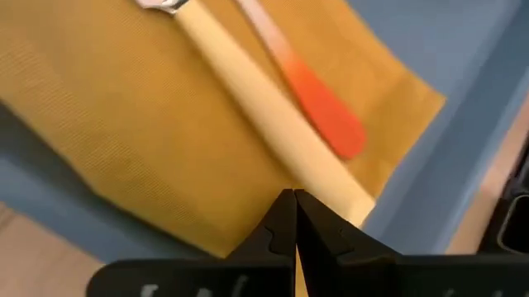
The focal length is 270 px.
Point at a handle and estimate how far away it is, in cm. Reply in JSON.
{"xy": [293, 139], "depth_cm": 10.7}
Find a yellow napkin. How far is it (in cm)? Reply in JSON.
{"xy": [111, 85], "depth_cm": 8.8}
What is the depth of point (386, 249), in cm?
6.2
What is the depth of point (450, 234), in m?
0.130
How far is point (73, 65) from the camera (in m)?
0.084
